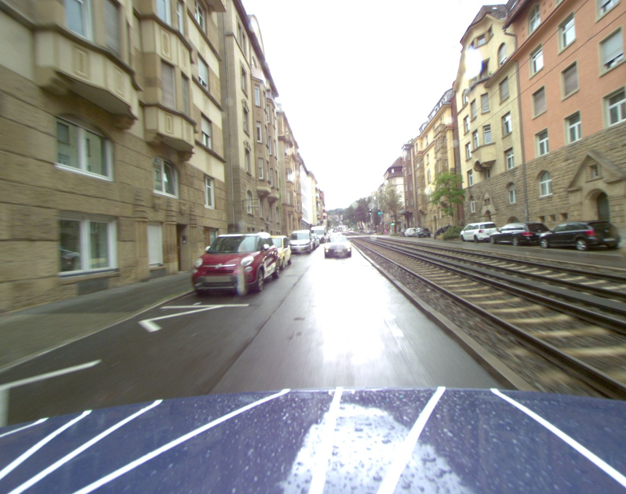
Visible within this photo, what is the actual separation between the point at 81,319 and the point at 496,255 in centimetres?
1548

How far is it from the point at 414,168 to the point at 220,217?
52119 millimetres

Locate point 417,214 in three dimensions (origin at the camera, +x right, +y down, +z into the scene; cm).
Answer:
(2174, -671, 5988)

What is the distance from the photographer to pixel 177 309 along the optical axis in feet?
24.2

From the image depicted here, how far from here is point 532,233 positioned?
17336 millimetres

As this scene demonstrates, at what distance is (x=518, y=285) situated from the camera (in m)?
7.29

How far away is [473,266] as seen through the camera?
1160 cm

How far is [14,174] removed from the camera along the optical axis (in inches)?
275

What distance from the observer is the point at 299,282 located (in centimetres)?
1035

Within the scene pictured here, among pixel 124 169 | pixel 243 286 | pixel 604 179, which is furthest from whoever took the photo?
pixel 604 179

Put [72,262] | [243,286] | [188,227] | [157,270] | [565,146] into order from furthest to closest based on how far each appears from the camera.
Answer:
[565,146], [188,227], [157,270], [72,262], [243,286]

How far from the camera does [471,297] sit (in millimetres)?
7266

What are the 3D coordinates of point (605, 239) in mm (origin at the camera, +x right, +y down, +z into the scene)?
(13669, -364, 12810)

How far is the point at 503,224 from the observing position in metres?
28.0

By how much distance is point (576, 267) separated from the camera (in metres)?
8.94

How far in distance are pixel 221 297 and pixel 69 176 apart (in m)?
5.22

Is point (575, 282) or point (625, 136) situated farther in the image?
point (625, 136)

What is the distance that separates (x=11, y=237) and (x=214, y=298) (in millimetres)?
4206

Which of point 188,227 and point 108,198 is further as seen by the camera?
point 188,227

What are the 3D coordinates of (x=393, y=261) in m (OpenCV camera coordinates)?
(4.44, 0.77, 15.94)

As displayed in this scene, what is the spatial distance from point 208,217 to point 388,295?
461 inches

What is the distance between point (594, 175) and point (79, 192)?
25593 millimetres

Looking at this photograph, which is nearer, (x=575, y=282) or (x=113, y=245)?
(x=575, y=282)
